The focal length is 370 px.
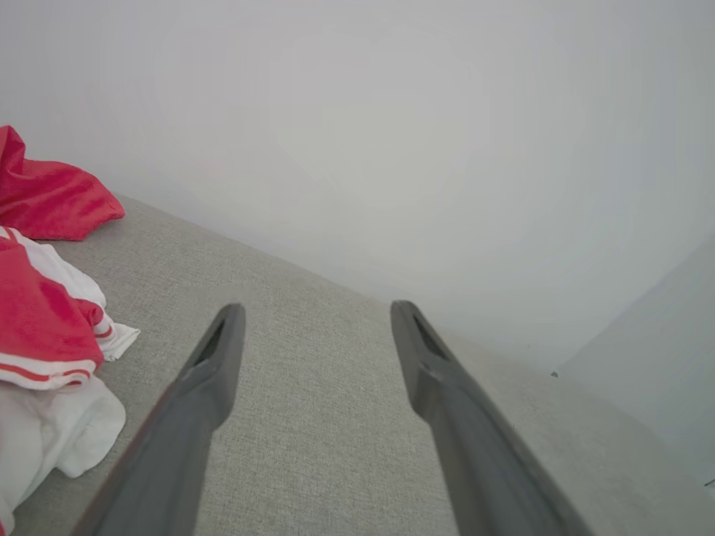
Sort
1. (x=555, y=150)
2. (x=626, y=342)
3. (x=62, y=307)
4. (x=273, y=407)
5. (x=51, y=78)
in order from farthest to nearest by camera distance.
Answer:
(x=626, y=342) > (x=555, y=150) > (x=51, y=78) > (x=273, y=407) > (x=62, y=307)

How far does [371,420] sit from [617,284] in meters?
0.621

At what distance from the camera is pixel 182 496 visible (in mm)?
61

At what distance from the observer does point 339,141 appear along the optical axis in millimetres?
508

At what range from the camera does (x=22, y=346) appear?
0.513 feet

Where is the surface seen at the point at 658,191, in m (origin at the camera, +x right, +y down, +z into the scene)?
(0.482, -0.123, 0.622)

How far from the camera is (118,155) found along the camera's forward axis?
0.485 m

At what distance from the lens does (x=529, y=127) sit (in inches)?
21.09

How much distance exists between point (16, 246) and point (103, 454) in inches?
5.23

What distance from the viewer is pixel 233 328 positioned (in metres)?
0.093

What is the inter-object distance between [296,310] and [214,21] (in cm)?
35.7

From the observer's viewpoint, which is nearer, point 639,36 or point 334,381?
point 334,381

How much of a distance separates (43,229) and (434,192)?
0.481m

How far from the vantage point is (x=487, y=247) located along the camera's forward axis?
631mm

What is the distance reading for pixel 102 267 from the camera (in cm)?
29.2

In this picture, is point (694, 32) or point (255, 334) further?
point (694, 32)

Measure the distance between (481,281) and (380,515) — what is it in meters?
0.485

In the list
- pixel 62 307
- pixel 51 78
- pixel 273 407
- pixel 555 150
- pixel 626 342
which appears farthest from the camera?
pixel 626 342

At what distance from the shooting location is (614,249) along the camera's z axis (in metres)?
0.668

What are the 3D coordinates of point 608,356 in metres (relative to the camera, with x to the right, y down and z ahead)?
(0.560, 0.198, 0.876)

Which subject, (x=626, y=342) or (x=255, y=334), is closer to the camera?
(x=255, y=334)

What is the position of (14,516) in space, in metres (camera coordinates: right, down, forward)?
(-0.159, 0.117, 0.152)

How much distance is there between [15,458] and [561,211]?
691mm
